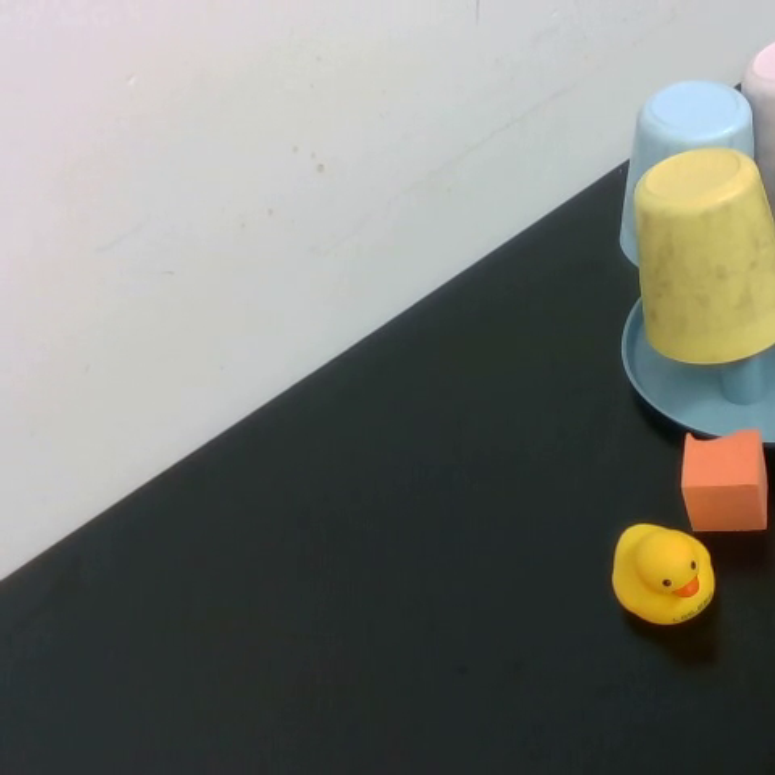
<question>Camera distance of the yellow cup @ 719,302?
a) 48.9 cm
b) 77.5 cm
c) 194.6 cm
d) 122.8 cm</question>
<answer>a</answer>
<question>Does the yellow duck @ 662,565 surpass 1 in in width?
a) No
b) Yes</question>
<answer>b</answer>
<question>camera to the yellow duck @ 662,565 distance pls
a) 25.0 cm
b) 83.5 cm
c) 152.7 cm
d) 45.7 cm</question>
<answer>d</answer>
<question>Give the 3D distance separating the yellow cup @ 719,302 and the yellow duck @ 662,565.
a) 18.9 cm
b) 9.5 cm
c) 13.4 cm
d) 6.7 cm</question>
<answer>c</answer>
